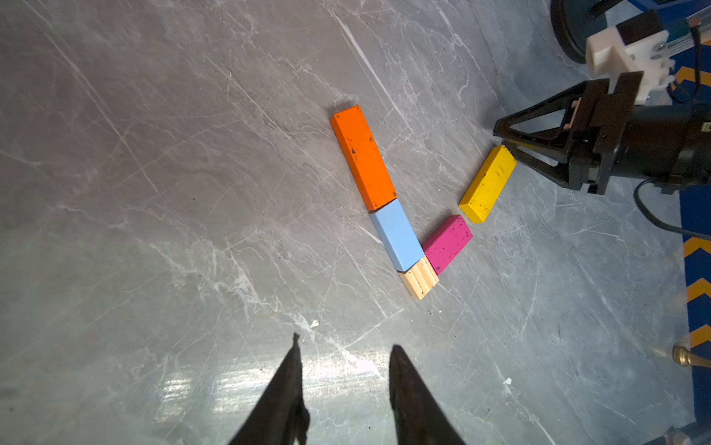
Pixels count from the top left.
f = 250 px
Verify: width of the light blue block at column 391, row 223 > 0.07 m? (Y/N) N
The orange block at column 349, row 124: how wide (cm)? 3.2 cm
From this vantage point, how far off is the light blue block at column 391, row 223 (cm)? 23.4 cm
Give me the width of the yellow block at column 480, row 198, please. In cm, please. 3.5 cm
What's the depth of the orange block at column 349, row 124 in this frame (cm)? 22.6 cm
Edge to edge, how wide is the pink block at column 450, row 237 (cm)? 3.3 cm
